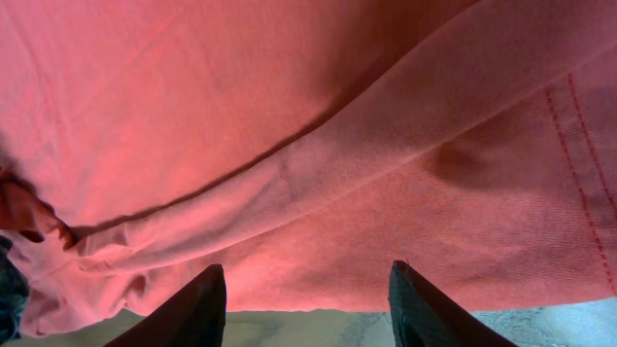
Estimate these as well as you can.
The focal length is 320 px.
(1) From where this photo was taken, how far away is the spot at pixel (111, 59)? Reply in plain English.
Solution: Relative to the camera, the spot at pixel (111, 59) sits at a depth of 0.199 metres.
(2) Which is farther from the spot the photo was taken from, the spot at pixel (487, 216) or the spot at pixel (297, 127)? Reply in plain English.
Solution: Of the spot at pixel (487, 216) and the spot at pixel (297, 127), the more remote from the camera is the spot at pixel (297, 127).
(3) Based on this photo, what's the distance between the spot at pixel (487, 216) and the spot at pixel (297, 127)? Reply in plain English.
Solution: The segment joining the spot at pixel (487, 216) and the spot at pixel (297, 127) has a length of 0.088 metres.
